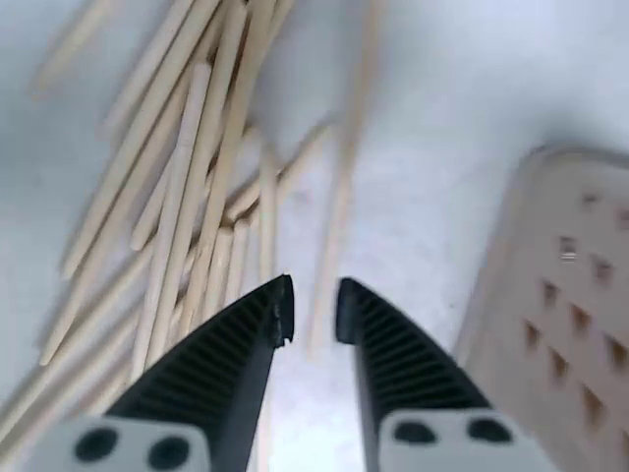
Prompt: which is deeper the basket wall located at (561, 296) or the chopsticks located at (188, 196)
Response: The chopsticks

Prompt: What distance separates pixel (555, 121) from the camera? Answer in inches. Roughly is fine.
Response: 6 in

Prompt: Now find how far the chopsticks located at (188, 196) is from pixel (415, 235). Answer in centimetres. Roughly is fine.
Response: 8 cm

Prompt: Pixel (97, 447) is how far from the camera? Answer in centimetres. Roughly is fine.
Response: 7 cm

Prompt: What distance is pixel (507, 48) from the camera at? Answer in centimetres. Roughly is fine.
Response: 15 cm

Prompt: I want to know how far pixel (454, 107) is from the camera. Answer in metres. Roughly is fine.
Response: 0.15 m

